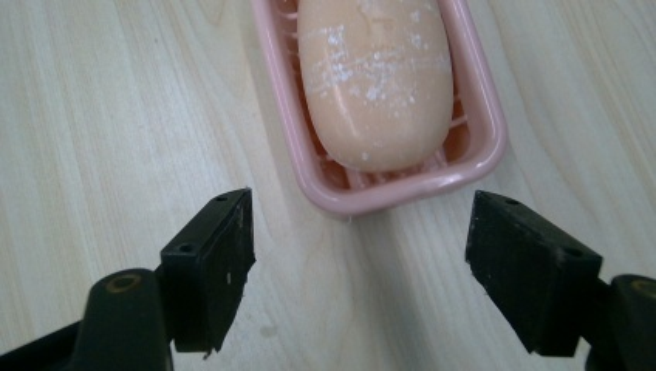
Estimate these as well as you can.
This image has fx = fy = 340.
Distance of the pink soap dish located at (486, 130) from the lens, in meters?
0.132 m

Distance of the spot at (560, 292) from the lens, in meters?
0.066 m

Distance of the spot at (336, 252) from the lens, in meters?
0.160 m

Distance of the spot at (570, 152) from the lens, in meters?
0.160 m

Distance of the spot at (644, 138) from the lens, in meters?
0.159 m

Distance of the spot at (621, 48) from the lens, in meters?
0.163 m

